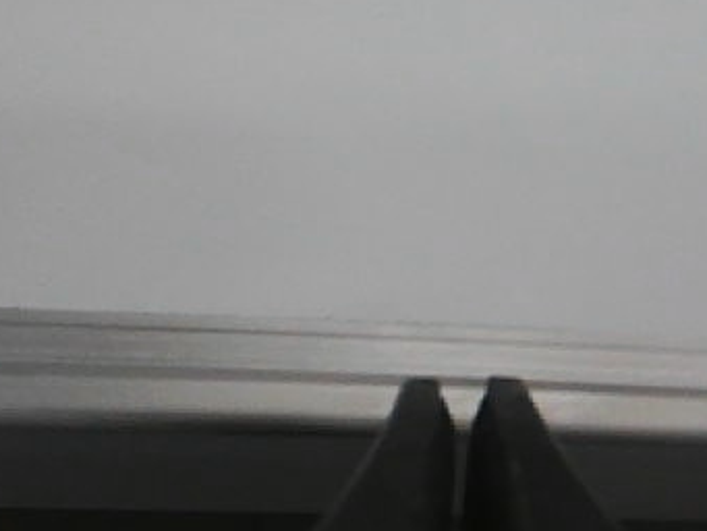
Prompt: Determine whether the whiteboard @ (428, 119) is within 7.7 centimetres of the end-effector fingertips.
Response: no

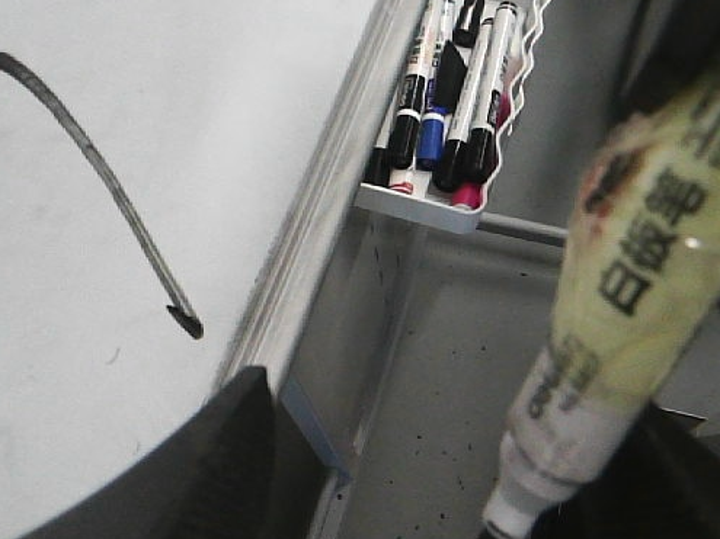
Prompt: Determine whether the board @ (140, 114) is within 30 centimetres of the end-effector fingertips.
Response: yes

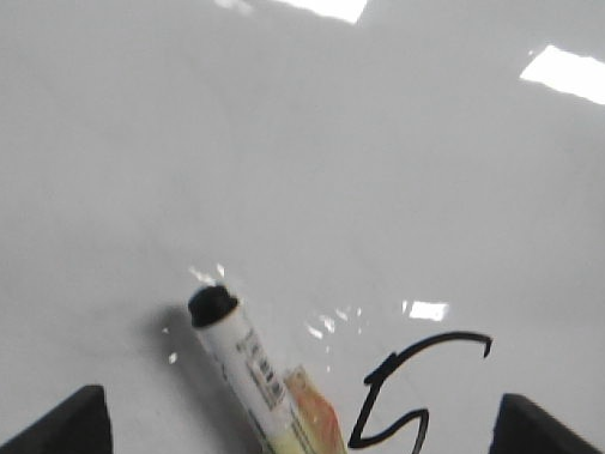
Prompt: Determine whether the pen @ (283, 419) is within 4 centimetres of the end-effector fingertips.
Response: no

